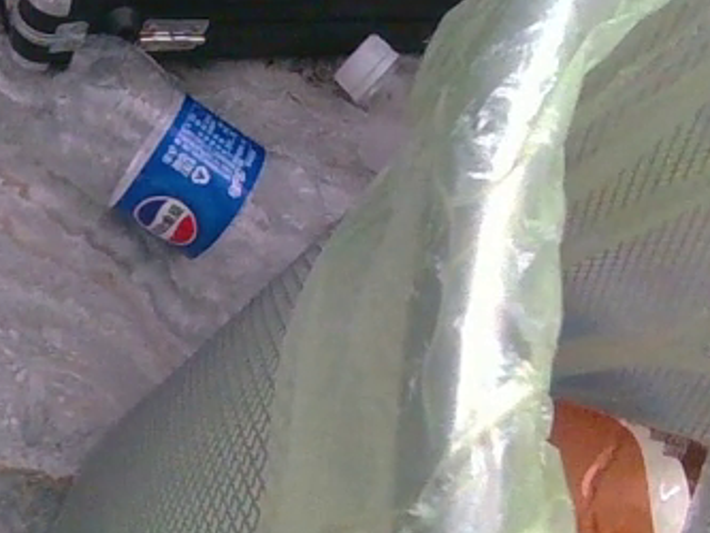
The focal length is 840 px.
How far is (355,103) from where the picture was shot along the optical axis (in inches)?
17.88

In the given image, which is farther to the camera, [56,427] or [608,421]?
[56,427]

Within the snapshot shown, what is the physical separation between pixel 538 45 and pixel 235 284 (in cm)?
30.5

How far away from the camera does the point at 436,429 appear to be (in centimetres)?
6.7

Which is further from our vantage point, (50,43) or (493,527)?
(50,43)

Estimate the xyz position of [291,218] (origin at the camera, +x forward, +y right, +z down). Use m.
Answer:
(0.408, -0.032, -0.023)

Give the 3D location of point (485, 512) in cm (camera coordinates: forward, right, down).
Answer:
(6.5, 1.0, 1.9)

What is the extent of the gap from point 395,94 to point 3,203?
222mm

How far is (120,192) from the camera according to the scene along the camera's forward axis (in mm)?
328

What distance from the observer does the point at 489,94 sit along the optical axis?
3.23 inches

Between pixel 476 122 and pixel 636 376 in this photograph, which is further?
pixel 636 376

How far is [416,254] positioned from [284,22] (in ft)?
1.095

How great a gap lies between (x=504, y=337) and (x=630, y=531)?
224 mm

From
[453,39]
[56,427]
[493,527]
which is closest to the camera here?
[493,527]

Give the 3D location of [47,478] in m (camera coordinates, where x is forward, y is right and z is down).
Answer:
(0.309, -0.118, 0.082)

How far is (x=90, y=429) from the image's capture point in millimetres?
324

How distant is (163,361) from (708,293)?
0.208 metres

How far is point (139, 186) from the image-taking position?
1.061ft

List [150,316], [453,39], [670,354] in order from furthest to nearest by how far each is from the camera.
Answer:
[150,316]
[670,354]
[453,39]

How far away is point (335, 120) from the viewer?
44.4 centimetres

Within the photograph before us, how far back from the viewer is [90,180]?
334mm

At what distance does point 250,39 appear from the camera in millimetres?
393

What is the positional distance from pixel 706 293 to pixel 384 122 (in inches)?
9.31
